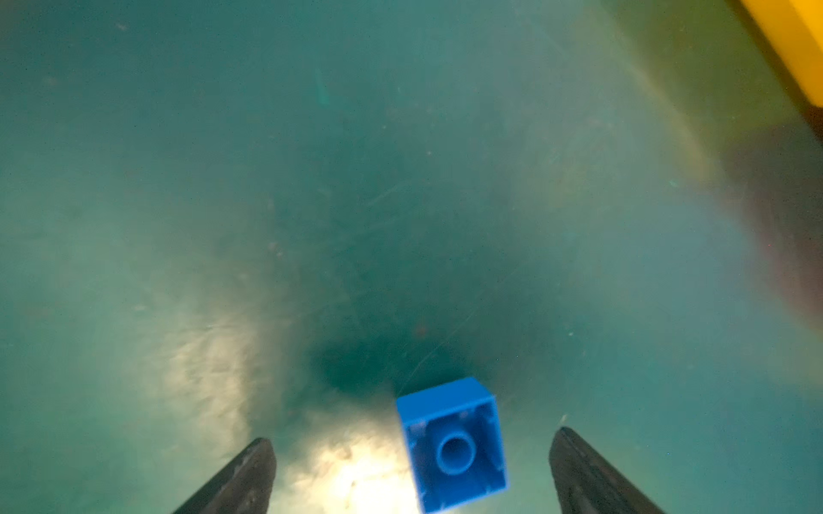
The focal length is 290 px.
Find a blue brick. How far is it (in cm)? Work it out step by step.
Position in the image: (450, 420)
Edges: (408, 455), (500, 433)
Size in pixels = √((500 − 408)² + (455 − 433)²) = 95 px
Real size ≈ 3.2 cm
Depth = focal length × real size ÷ size in pixels = 290 × 3.2 ÷ 95 = 9.8 cm
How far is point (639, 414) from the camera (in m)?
0.131
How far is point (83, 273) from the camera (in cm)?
9.5
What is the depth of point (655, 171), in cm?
12.5
